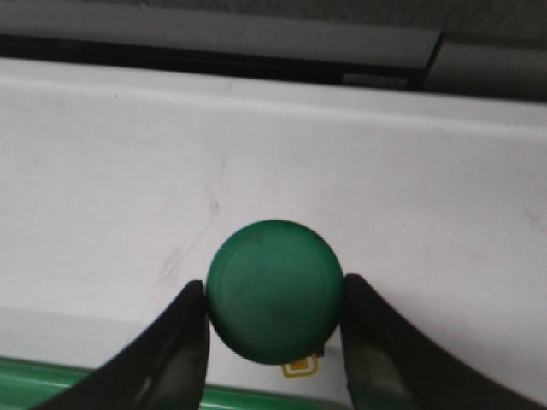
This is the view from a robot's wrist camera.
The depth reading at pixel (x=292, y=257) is 11.5 cm.
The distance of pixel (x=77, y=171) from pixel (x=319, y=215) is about 14.5 cm.
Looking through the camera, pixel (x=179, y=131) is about 25.8 cm away.
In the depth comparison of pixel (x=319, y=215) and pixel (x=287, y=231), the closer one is pixel (x=287, y=231).
